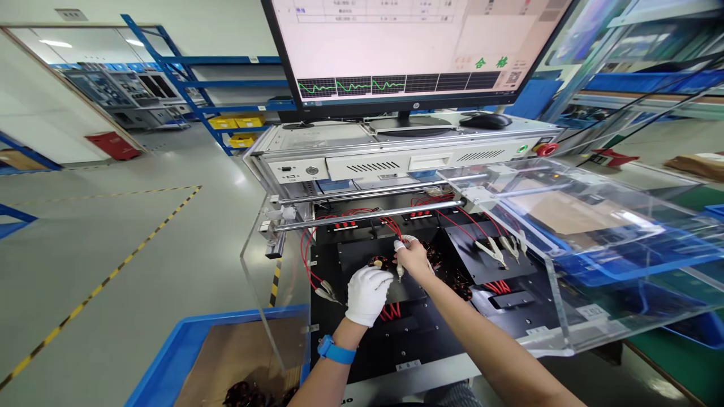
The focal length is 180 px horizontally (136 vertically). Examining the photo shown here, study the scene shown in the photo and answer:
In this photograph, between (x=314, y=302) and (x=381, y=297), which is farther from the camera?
(x=314, y=302)

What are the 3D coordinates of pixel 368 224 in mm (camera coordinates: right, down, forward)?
(11, 85, 668)

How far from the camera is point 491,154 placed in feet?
1.312

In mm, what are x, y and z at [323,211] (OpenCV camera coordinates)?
(-181, 25, 769)

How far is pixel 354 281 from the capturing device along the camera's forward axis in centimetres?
35.6

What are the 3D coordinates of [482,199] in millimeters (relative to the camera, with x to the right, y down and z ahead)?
(211, -19, 320)

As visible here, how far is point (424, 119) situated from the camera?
46.1 cm

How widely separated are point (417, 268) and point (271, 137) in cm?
48.7

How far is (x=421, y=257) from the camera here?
34.6 centimetres

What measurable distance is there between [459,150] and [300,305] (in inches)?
24.12

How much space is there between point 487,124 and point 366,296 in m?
0.558

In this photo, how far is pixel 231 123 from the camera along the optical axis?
2.837 m

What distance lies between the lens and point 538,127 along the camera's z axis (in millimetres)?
403

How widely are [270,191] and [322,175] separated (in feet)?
0.400

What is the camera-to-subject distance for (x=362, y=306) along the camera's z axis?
31.8cm

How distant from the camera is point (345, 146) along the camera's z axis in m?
0.349

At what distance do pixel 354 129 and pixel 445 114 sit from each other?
0.304 metres

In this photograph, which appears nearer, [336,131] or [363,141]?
[363,141]

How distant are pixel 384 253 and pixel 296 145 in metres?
0.383

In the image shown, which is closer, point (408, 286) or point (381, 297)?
point (381, 297)

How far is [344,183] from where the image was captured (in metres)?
0.948
